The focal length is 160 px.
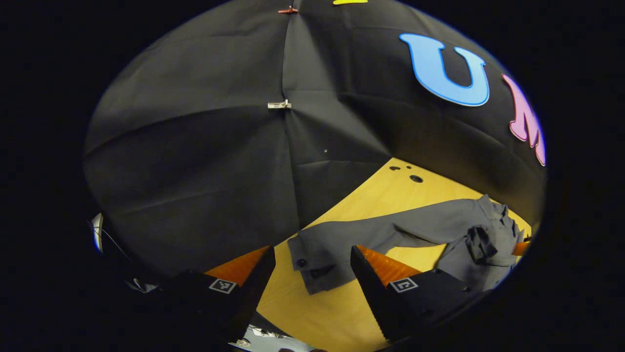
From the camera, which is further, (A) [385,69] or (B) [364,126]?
(B) [364,126]

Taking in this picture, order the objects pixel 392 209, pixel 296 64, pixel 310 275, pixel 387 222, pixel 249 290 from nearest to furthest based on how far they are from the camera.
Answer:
pixel 249 290, pixel 310 275, pixel 387 222, pixel 392 209, pixel 296 64

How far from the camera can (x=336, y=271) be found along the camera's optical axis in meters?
0.20

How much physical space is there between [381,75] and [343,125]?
0.935 ft

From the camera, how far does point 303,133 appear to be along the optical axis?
0.59m

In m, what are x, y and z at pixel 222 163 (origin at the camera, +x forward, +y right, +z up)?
(0.446, -0.292, 0.062)

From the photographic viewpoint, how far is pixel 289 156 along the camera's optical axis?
600mm

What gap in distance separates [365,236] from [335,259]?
0.229ft

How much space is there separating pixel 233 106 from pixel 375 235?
1.791 feet

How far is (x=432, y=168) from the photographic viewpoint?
0.51 meters

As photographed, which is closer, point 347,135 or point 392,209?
point 392,209

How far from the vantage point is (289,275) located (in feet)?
0.70

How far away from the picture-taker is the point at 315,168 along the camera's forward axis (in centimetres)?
65.2

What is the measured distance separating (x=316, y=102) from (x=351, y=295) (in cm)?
66.7

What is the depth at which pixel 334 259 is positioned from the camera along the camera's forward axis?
0.717 feet

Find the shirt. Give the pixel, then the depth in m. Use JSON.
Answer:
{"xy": [439, 227], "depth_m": 0.263}

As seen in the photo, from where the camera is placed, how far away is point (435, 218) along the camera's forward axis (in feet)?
0.95

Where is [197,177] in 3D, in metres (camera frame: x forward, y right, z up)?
(0.404, -0.365, 0.008)
